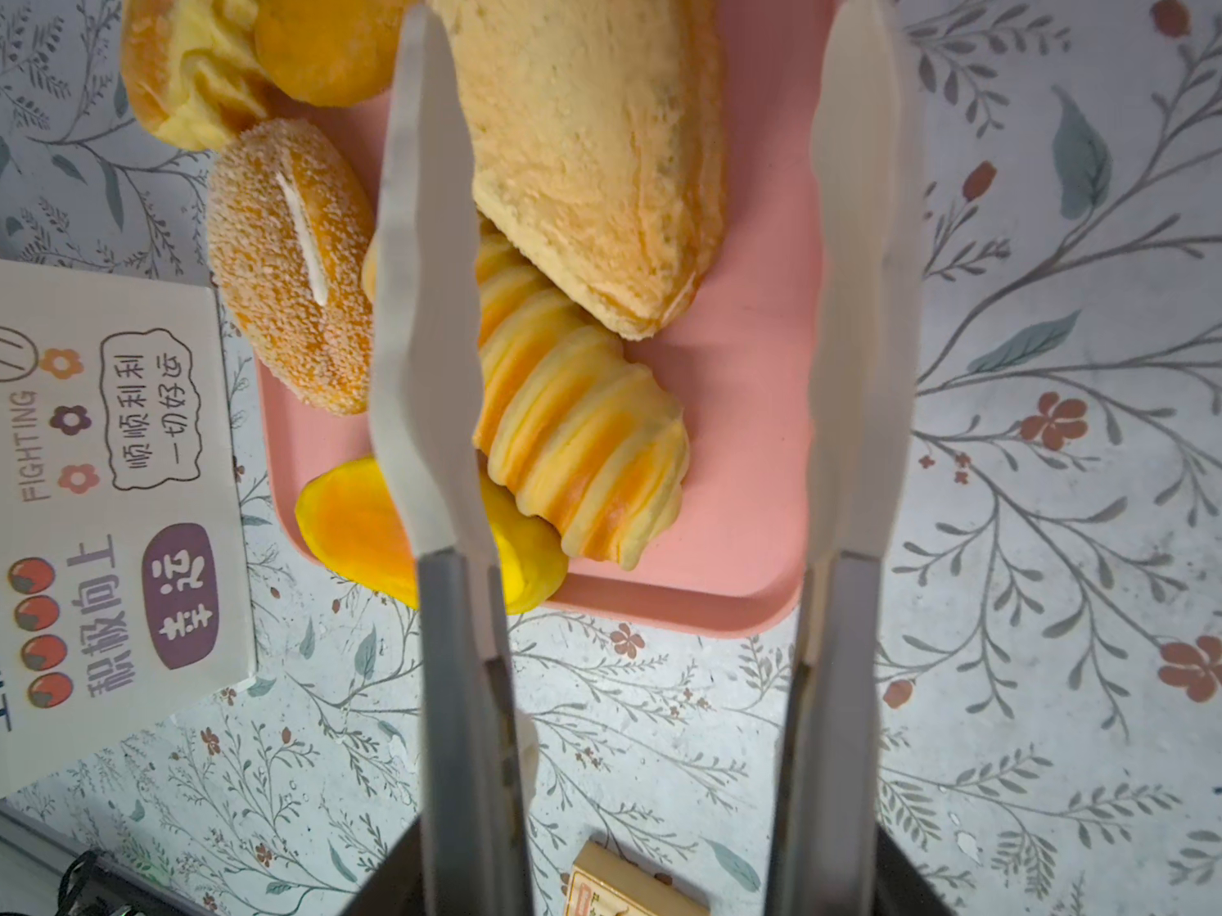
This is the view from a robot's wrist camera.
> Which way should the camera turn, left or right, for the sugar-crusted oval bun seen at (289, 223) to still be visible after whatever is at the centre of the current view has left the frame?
left
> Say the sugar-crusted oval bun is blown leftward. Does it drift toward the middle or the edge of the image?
the edge
